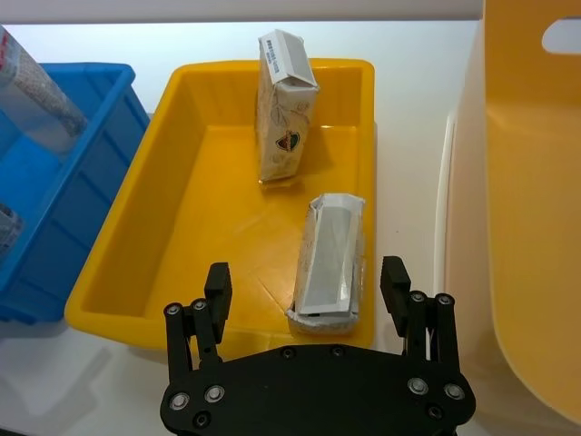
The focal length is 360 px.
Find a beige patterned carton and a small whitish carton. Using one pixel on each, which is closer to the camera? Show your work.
Beige patterned carton: pixel (282, 118), depth ≈ 26.1 cm
Small whitish carton: pixel (332, 260), depth ≈ 16.7 cm
Compare the depths: 16.7 < 26.1
Closer to the camera: small whitish carton
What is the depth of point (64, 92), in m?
0.36
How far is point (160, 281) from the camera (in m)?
0.29
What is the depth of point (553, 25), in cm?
39.3
